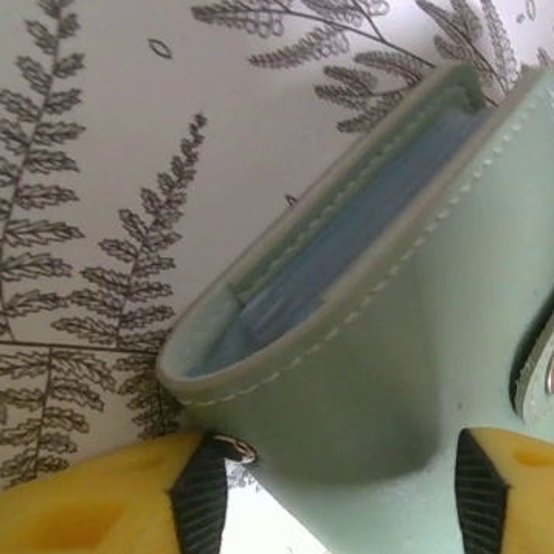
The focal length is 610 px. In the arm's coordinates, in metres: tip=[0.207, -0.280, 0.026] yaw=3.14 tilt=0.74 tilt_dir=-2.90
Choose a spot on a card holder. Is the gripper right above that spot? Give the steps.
Card holder: at (401, 314)
Going straight down, the gripper lands at: (339, 454)
Offset right in the picture: about 0.006 m
Offset up in the picture: about 0.024 m
Picture right, in the arm's axes = (cos(yaw), sin(yaw)) = (cos(3.14), sin(3.14)) = (-1.000, 0.002)
Picture up, in the arm's axes = (-sin(yaw), cos(yaw)) = (-0.002, -1.000)
Move = offset right * picture right + offset up * picture up = 0.006 * (-1.000, 0.002) + 0.024 * (-0.002, -1.000) = (-0.006, -0.024) m
Goal = tip + move = (0.207, -0.280) + (-0.006, -0.024) = (0.201, -0.304) m
Distance to move = sqrt((-0.006)^2 + (-0.024)^2) = 0.025 m
Lined up (within 0.02 m)? 0.025 >= 0.02, so no
